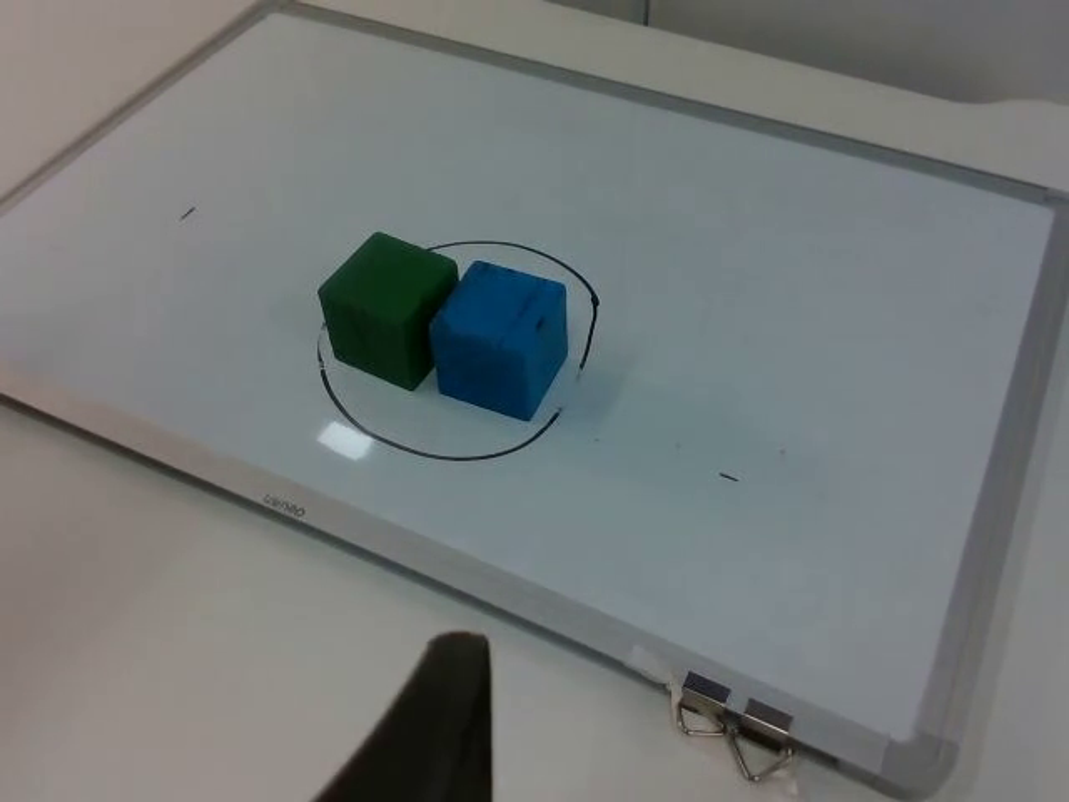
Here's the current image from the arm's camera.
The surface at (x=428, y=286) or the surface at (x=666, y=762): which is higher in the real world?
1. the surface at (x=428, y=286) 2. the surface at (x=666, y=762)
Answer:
1
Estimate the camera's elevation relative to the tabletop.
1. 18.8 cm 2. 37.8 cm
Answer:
2
